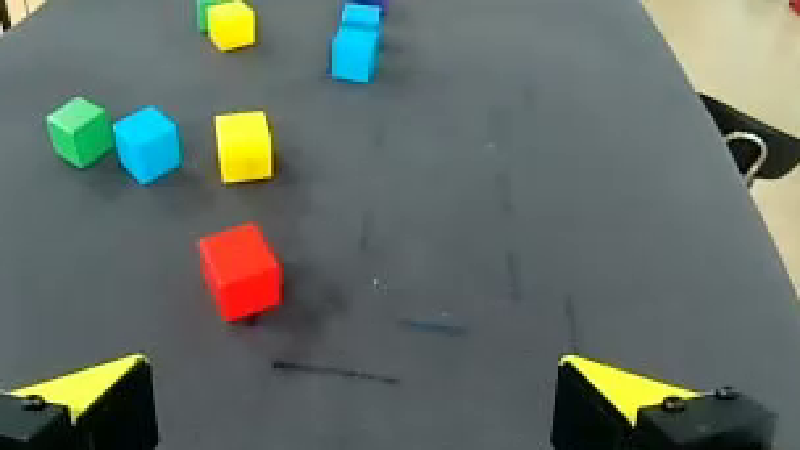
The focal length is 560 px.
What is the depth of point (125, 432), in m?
0.088
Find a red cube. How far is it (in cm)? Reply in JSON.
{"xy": [238, 261], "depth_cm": 24.7}
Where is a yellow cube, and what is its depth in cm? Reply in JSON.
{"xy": [243, 135], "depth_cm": 31.7}
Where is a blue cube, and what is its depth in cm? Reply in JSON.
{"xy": [151, 148], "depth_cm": 30.9}
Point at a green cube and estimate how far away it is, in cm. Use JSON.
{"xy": [80, 130], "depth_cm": 30.9}
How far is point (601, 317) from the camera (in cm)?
27.7
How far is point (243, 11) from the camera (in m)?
0.437
